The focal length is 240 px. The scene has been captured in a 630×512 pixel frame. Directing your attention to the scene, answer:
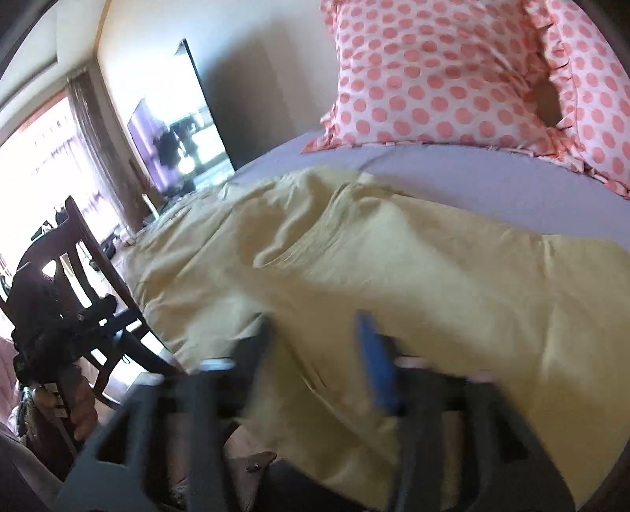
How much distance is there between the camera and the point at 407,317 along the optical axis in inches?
5.02

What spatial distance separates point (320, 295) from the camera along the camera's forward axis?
0.159 metres

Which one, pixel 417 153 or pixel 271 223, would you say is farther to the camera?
pixel 417 153

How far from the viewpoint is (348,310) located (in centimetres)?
14.3

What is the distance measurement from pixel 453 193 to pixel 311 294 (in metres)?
0.178

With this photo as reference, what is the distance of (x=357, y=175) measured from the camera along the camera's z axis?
267 mm

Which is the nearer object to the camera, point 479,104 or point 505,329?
point 505,329

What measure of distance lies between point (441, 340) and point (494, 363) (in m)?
0.034

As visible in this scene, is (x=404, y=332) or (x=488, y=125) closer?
(x=404, y=332)

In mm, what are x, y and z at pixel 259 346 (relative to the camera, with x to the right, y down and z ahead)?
(-23, 38, 97)

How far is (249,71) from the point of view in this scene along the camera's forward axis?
2.103 ft

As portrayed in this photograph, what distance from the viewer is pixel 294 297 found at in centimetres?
16.2

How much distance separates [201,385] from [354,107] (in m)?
0.445

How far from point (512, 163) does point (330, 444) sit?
371mm

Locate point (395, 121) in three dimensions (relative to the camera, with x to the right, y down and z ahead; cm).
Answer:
(13.1, -21.9, 33.4)

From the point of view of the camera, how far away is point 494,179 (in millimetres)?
216

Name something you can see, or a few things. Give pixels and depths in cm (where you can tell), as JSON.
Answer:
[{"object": "pants", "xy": [394, 276], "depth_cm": 15.3}, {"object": "dark wooden chair", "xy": [80, 269]}, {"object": "dark TV screen", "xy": [177, 138]}]

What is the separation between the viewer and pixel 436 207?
18.4cm
